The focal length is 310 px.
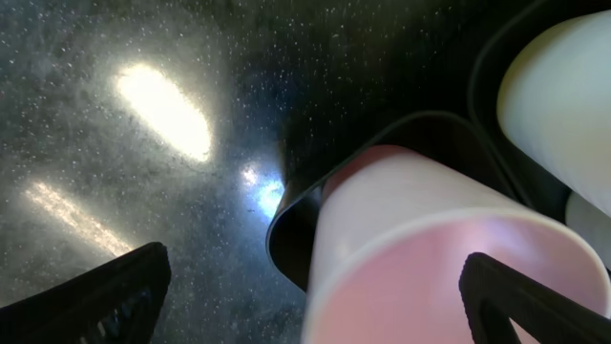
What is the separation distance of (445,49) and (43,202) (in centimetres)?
21.0

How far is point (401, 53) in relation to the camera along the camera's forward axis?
0.476ft

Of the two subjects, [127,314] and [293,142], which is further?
[293,142]

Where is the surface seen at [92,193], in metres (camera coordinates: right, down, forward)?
(-0.103, 0.010, 0.153)

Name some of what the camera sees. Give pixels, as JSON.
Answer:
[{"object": "pink cup", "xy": [431, 238]}]

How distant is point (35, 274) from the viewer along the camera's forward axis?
0.541 feet

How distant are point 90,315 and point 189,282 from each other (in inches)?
4.61

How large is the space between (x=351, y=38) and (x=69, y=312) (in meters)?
0.138

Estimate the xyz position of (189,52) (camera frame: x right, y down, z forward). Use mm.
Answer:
(-47, -52, 133)

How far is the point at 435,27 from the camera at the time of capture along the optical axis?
5.61 inches

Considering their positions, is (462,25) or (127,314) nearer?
(127,314)

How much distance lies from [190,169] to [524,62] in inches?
6.23

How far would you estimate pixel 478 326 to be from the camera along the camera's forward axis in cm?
8.8

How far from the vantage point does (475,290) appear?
0.294 feet

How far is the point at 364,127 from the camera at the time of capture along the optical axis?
14.4cm

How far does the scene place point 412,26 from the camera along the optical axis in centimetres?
14.1

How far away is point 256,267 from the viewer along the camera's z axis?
0.177 metres

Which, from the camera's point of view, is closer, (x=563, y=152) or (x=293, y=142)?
(x=563, y=152)
